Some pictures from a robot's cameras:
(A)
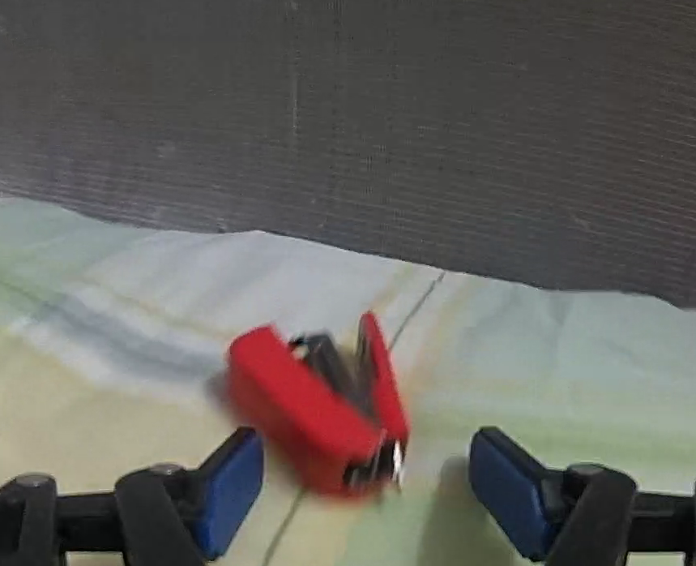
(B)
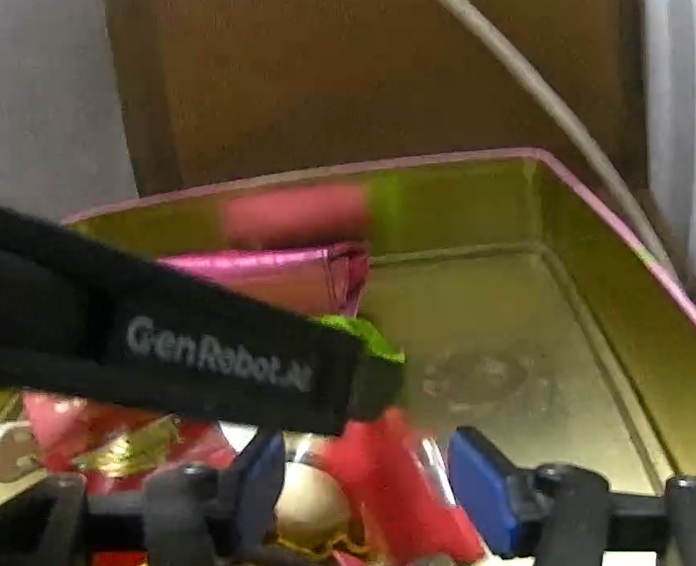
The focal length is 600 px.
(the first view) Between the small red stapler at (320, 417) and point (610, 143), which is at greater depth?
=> point (610, 143)
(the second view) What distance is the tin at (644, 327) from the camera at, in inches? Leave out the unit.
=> 8
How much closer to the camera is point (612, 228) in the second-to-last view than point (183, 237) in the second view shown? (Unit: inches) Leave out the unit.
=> 5
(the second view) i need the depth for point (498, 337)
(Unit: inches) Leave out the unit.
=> 11
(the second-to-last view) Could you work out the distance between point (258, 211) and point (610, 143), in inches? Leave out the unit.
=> 6
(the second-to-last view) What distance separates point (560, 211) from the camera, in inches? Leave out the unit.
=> 9
